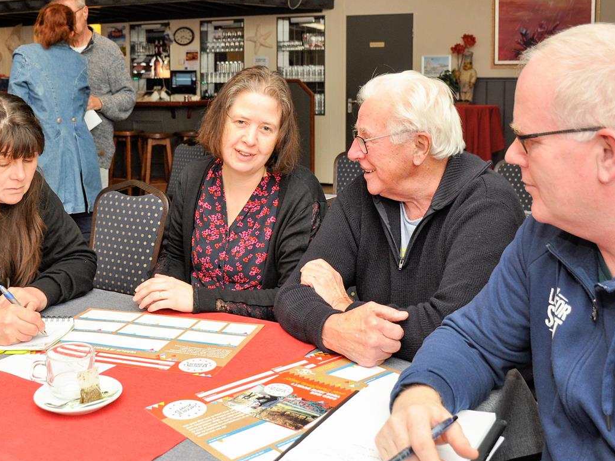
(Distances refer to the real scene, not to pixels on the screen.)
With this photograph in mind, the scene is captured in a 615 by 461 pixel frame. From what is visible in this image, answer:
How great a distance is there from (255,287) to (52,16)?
2323mm

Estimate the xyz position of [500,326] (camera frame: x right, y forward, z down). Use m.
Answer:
(0.41, 1.43, 0.20)

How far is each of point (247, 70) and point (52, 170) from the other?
1.83 m

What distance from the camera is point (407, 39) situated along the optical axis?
32.2 ft

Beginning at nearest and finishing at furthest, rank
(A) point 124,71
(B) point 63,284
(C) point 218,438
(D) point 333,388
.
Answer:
(C) point 218,438 → (D) point 333,388 → (B) point 63,284 → (A) point 124,71

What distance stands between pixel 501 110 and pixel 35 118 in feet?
27.2

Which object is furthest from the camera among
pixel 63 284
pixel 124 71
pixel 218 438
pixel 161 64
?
pixel 161 64

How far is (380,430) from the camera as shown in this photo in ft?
3.86

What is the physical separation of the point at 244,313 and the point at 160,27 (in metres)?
9.87

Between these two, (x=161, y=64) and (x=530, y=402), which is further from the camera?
(x=161, y=64)

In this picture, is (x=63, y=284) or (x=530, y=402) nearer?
(x=530, y=402)

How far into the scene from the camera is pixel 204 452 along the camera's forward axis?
114 centimetres

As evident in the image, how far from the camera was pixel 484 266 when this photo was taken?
175cm

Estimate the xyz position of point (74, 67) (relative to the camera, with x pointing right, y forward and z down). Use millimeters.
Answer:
(-1375, 3918, -960)

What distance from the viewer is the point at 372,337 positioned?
5.03 ft

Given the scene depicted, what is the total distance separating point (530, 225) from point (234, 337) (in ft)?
2.51

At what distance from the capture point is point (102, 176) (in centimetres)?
469

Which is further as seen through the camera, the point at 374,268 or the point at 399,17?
the point at 399,17

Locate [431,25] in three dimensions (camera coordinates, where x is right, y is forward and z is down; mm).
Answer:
(1771, 9657, -2924)

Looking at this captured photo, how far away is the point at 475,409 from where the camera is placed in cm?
136

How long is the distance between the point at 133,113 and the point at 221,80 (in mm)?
2591

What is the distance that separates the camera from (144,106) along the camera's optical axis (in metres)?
8.31

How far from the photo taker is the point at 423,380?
1283mm
